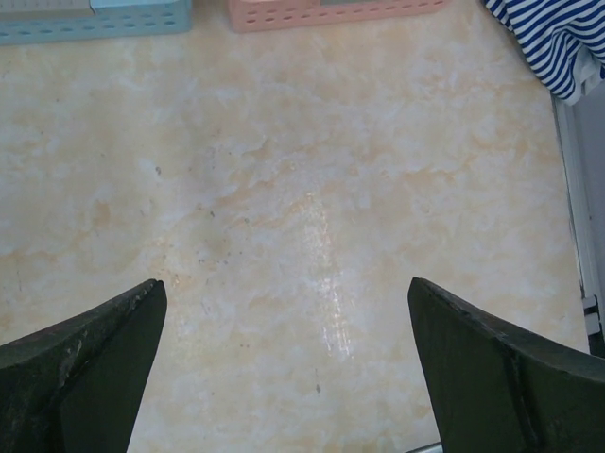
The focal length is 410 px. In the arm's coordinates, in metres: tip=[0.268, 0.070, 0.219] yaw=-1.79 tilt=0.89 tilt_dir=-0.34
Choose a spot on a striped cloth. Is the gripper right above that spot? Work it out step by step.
Striped cloth: at (562, 28)
Where the gripper would land: (254, 255)
Gap right in the picture ≈ 0.274 m
Gap up in the picture ≈ 0.208 m
Picture right, in the arm's axes = (cos(yaw), sin(yaw)) = (cos(-1.79), sin(-1.79)) = (-0.217, -0.976)
Picture up, in the arm's axes = (-sin(yaw), cos(yaw)) = (0.976, -0.217)
Move = gap right × picture right + gap up × picture up = 0.274 × (-0.217, -0.976) + 0.208 × (0.976, -0.217) = (0.144, -0.313) m
Goal = tip + move = (0.268, 0.070) + (0.144, -0.313) = (0.412, -0.243) m
Length of the move = √(0.144² + (-0.313)²) = 0.345 m
Lined up (within 0.02 m)? 0.345 ≥ 0.02, so no
